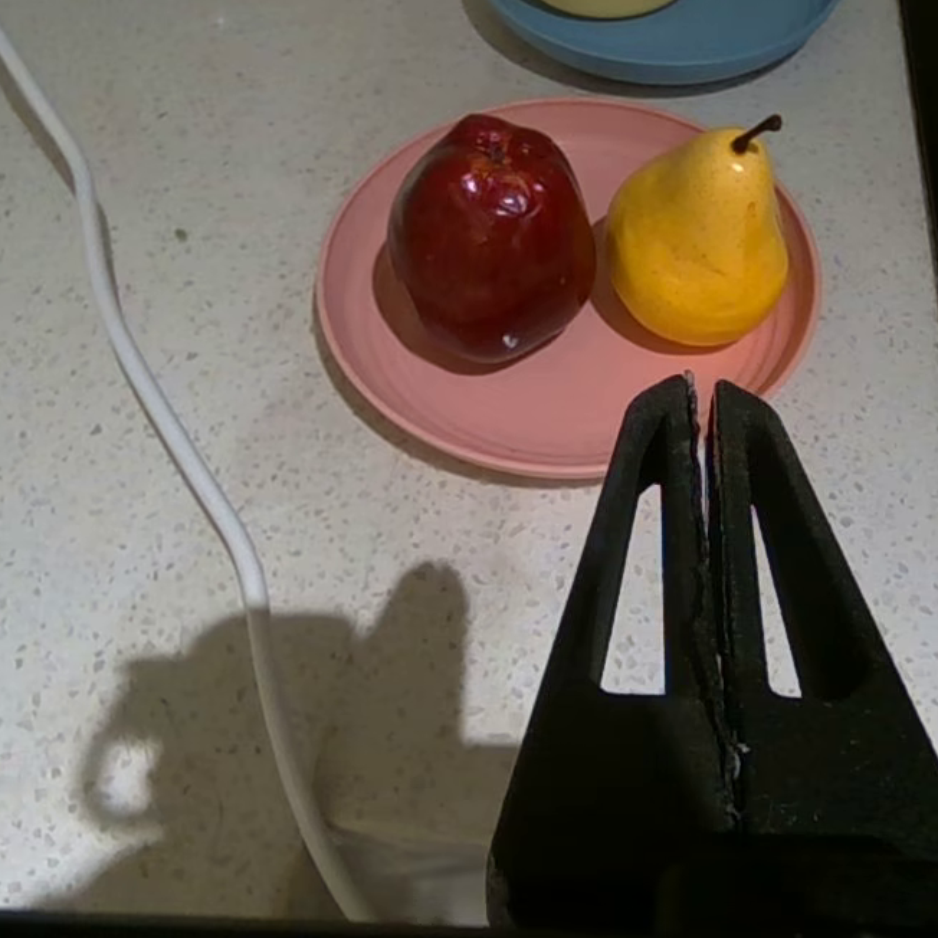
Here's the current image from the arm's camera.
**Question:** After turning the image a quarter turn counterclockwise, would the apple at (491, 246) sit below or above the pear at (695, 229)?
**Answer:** below

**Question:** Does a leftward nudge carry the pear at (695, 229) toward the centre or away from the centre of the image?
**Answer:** toward the centre

